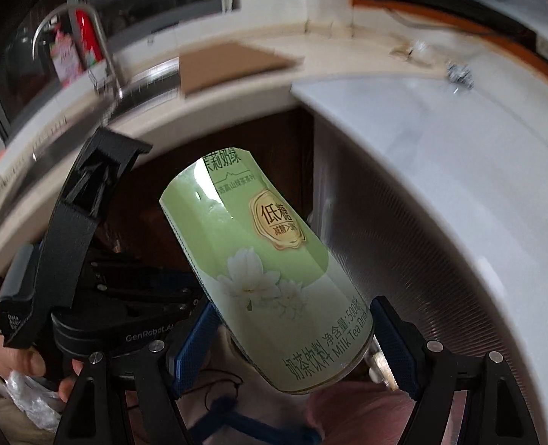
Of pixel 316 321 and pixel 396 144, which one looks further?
pixel 396 144

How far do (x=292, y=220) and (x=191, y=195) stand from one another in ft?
0.15

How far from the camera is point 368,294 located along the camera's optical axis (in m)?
0.32

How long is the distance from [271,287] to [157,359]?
5.2 cm

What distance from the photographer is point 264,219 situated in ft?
0.32

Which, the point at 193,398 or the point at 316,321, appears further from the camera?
the point at 193,398

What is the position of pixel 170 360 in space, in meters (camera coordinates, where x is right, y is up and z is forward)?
(-0.037, -0.047, 0.066)

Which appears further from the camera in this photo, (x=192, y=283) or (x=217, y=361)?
(x=217, y=361)

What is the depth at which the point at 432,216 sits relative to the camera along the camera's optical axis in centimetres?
13.9

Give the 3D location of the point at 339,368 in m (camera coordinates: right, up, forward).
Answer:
(0.025, -0.058, 0.078)

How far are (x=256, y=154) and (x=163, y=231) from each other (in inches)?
8.08

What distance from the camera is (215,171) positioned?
0.335 feet

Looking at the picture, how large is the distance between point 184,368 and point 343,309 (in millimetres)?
67

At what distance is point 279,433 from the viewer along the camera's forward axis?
46.1 cm

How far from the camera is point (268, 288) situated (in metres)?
0.09

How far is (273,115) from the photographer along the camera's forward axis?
0.27m

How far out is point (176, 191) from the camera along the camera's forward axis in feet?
0.33

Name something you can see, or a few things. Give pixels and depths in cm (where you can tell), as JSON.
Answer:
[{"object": "cardboard sheet", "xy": [231, 64]}, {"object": "light green milk tea bottle", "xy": [261, 268], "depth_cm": 9.0}]
